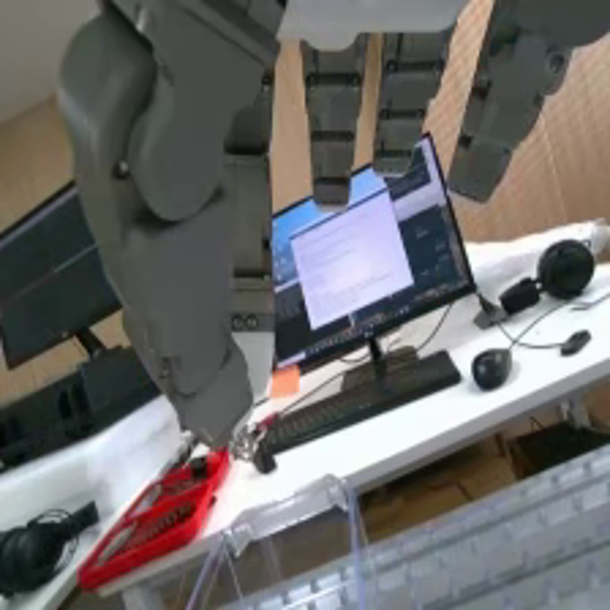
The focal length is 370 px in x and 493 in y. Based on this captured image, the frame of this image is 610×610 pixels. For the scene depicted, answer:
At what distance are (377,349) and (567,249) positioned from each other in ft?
1.561

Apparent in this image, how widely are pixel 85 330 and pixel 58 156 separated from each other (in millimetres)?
2121

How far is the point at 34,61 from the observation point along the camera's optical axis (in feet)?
7.385

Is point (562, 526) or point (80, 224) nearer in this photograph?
point (562, 526)

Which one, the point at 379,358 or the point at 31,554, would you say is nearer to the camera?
the point at 31,554

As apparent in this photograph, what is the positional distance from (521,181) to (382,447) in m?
2.270

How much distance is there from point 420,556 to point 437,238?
723 mm

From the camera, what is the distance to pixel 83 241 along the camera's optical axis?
106.5cm

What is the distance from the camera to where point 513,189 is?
235.1 centimetres

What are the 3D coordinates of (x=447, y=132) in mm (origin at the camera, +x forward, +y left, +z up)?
(2333, -872, 814)

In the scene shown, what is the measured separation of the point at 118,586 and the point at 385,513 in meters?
1.205

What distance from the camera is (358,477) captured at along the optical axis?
0.567m

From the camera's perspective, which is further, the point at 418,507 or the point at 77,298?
the point at 418,507

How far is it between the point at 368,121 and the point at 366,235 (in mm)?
1864

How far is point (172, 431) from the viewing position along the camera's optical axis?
45.74 inches

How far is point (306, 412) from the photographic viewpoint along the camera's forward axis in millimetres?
869

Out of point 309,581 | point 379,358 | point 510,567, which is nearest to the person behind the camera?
point 510,567

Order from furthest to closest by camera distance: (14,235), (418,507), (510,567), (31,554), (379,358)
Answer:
1. (418,507)
2. (14,235)
3. (379,358)
4. (31,554)
5. (510,567)

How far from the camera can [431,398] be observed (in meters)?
0.690

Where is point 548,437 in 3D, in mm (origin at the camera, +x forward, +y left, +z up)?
(909, -589, -247)

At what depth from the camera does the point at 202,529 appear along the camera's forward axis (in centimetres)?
60.6

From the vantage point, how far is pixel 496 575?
0.778ft

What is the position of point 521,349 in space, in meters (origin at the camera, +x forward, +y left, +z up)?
(0.708, -0.406, -0.066)
